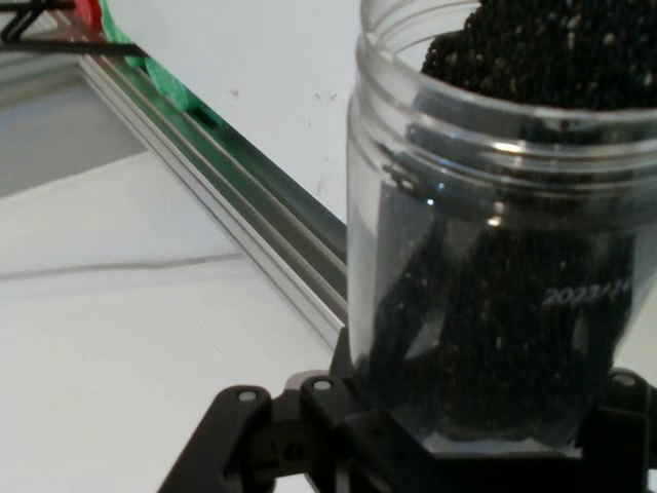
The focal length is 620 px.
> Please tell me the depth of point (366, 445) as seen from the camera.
It's 104 mm away.
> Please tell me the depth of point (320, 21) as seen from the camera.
It's 399 mm away.
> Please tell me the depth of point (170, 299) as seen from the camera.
It's 697 mm away.
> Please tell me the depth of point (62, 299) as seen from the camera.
It's 694 mm away.
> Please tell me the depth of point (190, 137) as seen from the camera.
It's 802 mm away.
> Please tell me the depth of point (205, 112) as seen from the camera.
It's 841 mm away.
